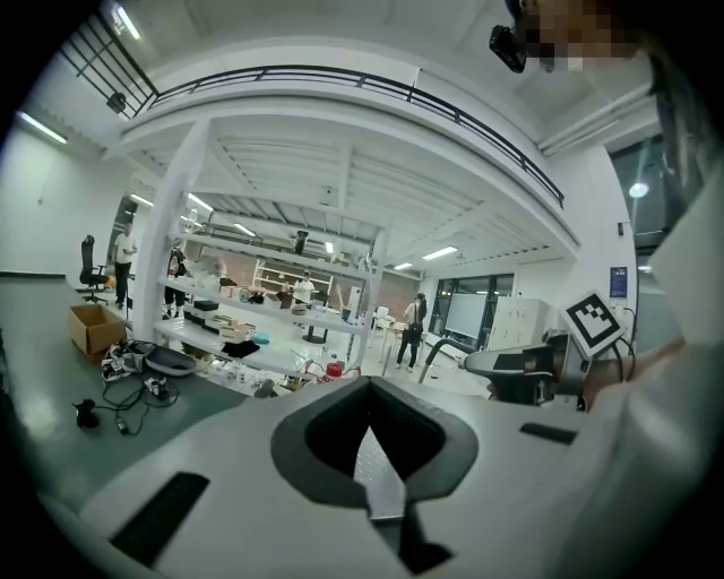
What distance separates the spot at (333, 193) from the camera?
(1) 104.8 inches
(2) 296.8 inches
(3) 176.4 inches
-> 1
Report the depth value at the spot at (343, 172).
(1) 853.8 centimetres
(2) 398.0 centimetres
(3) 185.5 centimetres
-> 3
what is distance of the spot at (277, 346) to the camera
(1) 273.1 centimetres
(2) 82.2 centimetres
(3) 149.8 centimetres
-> 3
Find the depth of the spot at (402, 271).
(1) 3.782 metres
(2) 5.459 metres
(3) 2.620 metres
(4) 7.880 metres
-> 2
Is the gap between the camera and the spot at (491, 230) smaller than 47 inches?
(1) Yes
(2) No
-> 2
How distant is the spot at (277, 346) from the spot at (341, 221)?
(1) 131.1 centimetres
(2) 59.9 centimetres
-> 1
